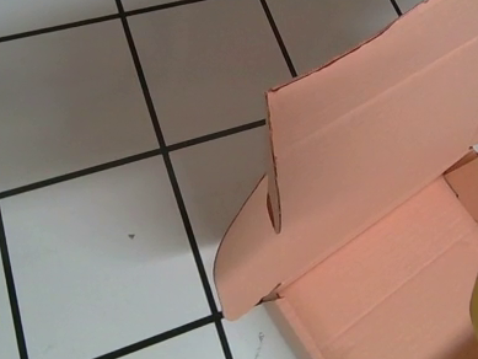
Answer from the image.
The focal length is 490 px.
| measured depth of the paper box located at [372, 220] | 0.288 meters |
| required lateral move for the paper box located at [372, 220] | right |
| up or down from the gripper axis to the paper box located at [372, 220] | down |
